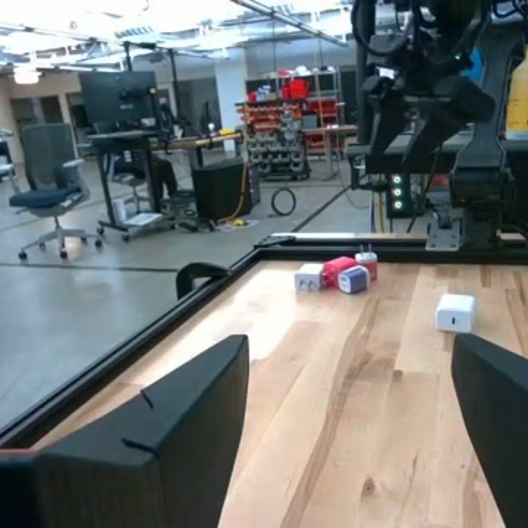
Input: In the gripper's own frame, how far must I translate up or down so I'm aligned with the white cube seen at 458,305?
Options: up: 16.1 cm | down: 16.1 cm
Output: down: 16.1 cm
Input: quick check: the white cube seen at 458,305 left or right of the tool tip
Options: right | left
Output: right
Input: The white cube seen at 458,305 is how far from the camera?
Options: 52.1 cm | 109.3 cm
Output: 52.1 cm
